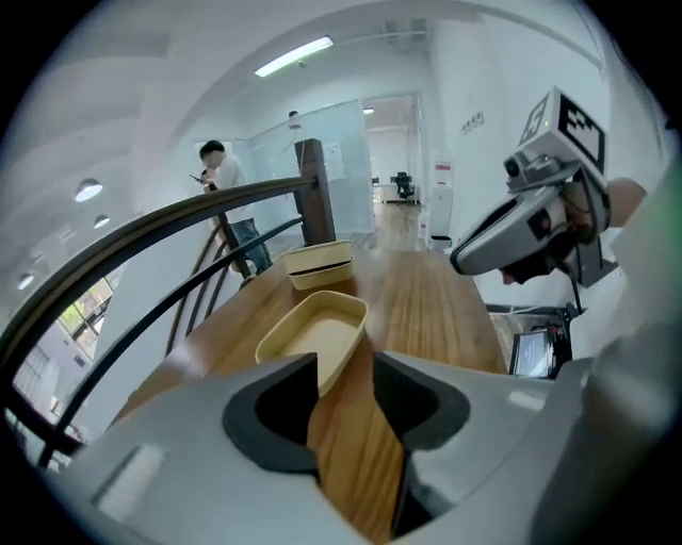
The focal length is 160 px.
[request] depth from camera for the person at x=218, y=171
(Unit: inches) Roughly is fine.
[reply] That's 47 in.
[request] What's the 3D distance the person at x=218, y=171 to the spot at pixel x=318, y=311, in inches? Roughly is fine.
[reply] Roughly 71 in.
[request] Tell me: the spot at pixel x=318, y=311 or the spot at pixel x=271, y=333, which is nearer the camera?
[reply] The spot at pixel x=271, y=333, by the look of it.
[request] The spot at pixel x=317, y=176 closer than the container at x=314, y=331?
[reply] no
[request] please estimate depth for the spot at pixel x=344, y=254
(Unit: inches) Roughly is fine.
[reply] Estimated at 14 in.
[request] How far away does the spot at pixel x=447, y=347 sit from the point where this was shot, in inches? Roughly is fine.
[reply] It's 8 in away.
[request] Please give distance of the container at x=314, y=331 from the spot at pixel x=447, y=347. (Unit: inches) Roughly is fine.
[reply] 8 in
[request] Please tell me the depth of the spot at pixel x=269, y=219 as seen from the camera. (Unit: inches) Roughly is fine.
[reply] 126 in or so.
